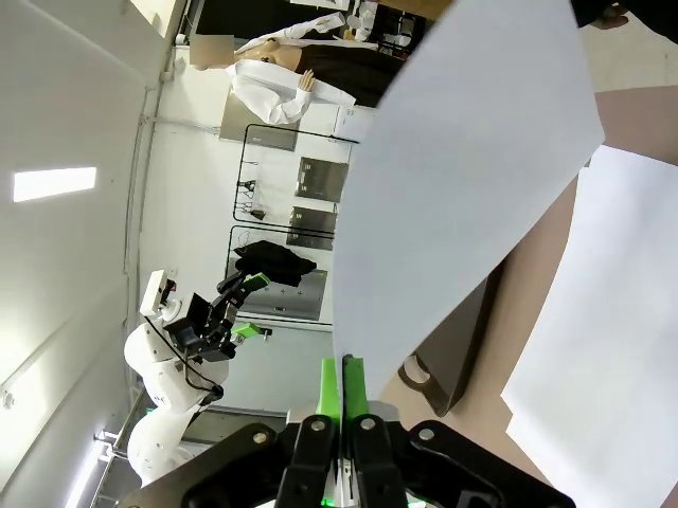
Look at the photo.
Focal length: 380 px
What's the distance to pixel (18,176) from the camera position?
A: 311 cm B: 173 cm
B
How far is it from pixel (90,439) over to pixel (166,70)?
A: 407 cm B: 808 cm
A
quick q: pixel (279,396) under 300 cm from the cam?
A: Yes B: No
B
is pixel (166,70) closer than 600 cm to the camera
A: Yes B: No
A
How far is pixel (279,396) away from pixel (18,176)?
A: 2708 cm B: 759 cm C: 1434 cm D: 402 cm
D
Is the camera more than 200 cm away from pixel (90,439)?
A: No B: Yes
B
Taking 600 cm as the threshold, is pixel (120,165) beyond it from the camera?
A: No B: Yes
A
